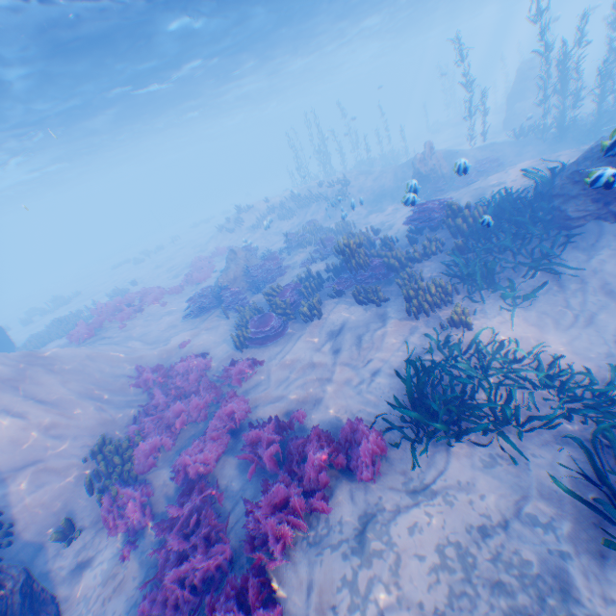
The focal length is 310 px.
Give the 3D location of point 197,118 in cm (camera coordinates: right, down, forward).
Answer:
(-1505, -2583, 4206)

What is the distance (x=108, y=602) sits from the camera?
5.60m

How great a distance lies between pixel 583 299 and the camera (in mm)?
7348

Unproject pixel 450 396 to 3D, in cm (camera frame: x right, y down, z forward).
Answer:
(282, 174, 608)

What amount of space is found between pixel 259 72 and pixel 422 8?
62.4 feet

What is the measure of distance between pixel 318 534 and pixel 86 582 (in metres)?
5.04

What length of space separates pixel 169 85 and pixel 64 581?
30.2m

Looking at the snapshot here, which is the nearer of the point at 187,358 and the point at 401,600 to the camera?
the point at 401,600

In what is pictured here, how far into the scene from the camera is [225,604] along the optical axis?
4180 mm

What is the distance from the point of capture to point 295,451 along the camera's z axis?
6.11 metres

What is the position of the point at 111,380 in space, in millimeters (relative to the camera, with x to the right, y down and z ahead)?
(-6665, 2461, 10430)

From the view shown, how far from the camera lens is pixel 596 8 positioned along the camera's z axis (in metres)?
23.0

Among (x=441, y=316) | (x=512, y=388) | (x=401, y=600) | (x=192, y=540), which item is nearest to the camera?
(x=401, y=600)

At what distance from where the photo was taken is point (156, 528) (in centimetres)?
609

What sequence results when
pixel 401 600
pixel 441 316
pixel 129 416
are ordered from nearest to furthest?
pixel 401 600 < pixel 441 316 < pixel 129 416

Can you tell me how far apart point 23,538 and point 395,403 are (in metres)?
8.61

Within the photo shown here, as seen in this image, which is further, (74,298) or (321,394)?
(74,298)

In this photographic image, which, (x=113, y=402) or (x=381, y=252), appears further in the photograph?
(x=381, y=252)

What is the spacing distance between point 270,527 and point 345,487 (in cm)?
144

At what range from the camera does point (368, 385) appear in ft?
25.9

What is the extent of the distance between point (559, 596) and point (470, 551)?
0.92 m

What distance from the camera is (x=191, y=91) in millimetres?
28578

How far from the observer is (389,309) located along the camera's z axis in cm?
991
